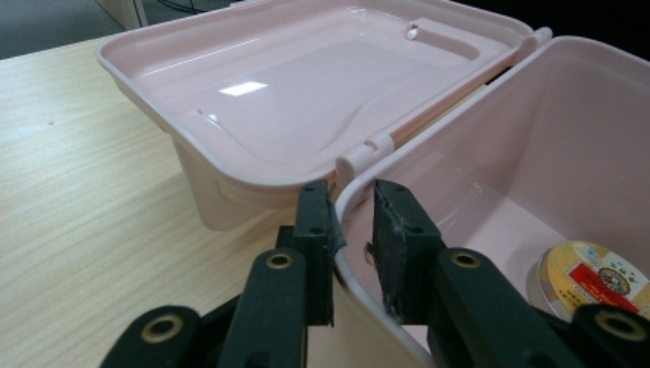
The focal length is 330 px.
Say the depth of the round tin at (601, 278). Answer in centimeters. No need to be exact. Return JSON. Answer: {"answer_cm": 21}
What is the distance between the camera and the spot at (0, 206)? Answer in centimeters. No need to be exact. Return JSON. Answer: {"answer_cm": 22}
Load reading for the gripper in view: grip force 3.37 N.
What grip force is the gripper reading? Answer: The gripper's grip force reads 3.37 N.
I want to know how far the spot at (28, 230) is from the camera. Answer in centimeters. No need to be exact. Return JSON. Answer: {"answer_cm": 21}
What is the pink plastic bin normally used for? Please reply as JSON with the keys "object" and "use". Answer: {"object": "pink plastic bin", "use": "storing and organizing items"}
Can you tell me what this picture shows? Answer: A dark two-fingered gripper is at the rim of an open pale pink plastic bin with its lid folded back, on a light wood-grain table, with a small round labelled container inside the bin.
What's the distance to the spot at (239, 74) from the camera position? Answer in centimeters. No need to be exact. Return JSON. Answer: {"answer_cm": 22}
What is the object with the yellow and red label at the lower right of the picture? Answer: It is a small round container, like a tin or tub, with a printed label on top.
